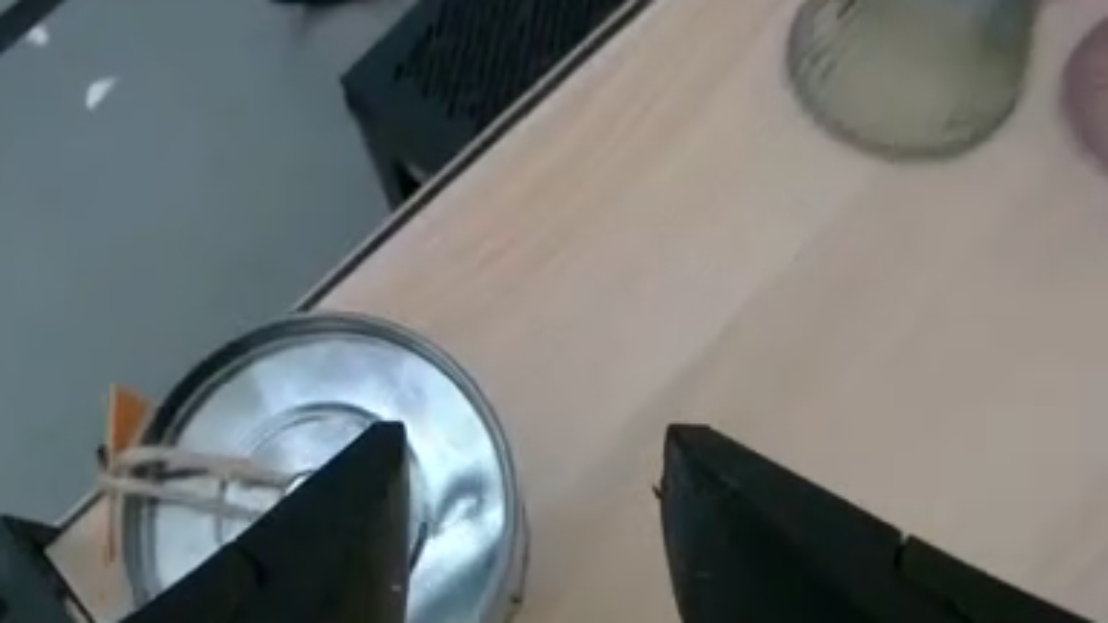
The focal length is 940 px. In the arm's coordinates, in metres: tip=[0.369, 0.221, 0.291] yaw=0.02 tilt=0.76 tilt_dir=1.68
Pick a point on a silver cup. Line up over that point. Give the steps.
Silver cup: pixel (454, 517)
Going straight down, the gripper lands at: (527, 533)
Gap right in the picture ≈ -0.014 m
Gap up in the picture ≈ 0.003 m
Picture right, in the arm's axes = (cos(yaw), sin(yaw)) = (cos(0.02), sin(0.02)) = (1.000, 0.020)
Picture up, in the arm's axes = (-sin(yaw), cos(yaw)) = (-0.020, 1.000)
Move = gap right × picture right + gap up × picture up = -0.014 × (1.000, 0.020) + 0.003 × (-0.020, 1.000) = (-0.014, 0.003) m
Goal = tip + move = (0.369, 0.221) + (-0.014, 0.003) = (0.355, 0.224) m
Length of the move = √((-0.014)² + 0.003²) = 0.014 m
Lined up already (within 0.02 m)? 0.014 < 0.02, so yes
